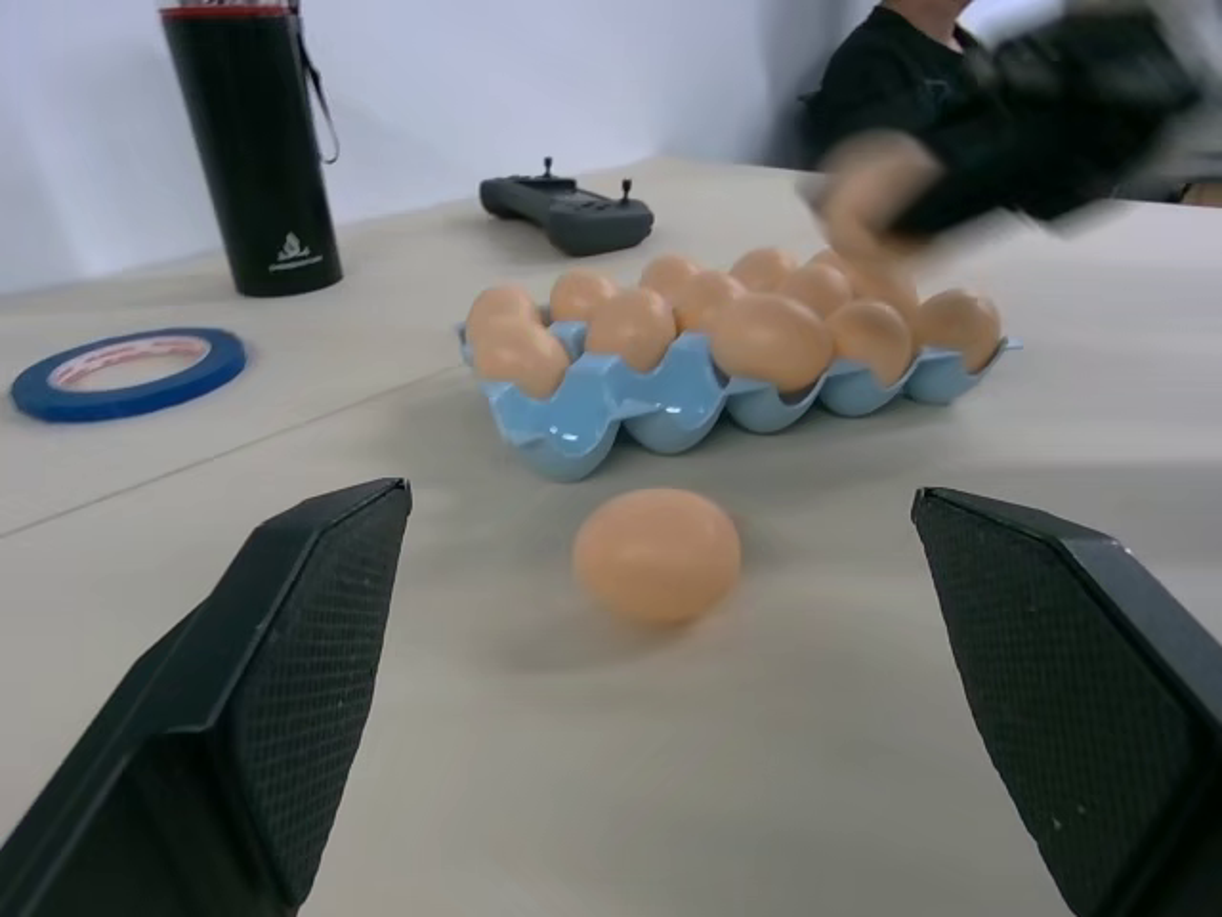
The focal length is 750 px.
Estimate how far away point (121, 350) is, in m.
0.45
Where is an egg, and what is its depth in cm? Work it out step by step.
Position in the image: (770, 339)
Opposite edges: (717, 323), (829, 360)
Apparent size = √((829 - 717)² + (360 - 323)²) = 118 px
Actual size ≈ 4.9 cm
Depth = focal length · actual size / apparent size = 750 · 4.9 / 118 = 31.1 cm
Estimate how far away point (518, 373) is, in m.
0.32
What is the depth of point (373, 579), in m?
0.09
